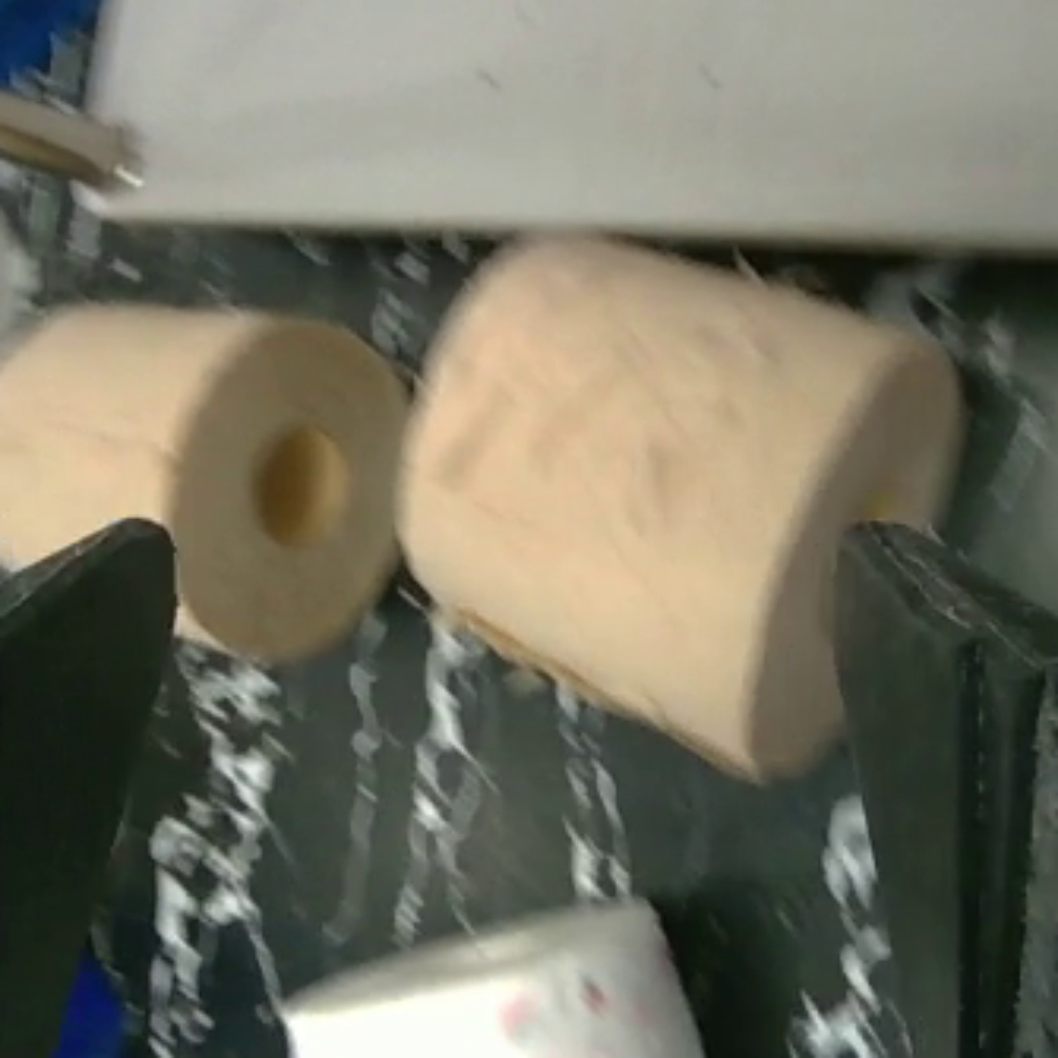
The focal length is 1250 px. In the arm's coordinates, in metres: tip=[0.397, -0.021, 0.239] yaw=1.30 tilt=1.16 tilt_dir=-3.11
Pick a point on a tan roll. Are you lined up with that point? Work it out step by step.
Tan roll: pixel (652, 437)
Going straight down, the gripper lands at: (916, 583)
Error right in the image ≈ -0.047 m
Error up in the image ≈ 0.032 m
Image right, in the arm's axes = (cos(yaw), sin(yaw)) = (cos(1.30), sin(1.30)) = (0.267, 0.964)
Image up, in the arm's axes = (-sin(yaw), cos(yaw)) = (-0.964, 0.267)
Move = error right × image right + error up × image up = -0.047 × (0.267, 0.964) + 0.032 × (-0.964, 0.267) = (-0.043, -0.037) m
New position = tip + move = (0.397, -0.021) + (-0.043, -0.037) = (0.354, -0.058) m
Length of the move = √((-0.043)² + (-0.037)²) = 0.057 m
Lined up (within 0.02 m)? 0.057 ≥ 0.02, so no
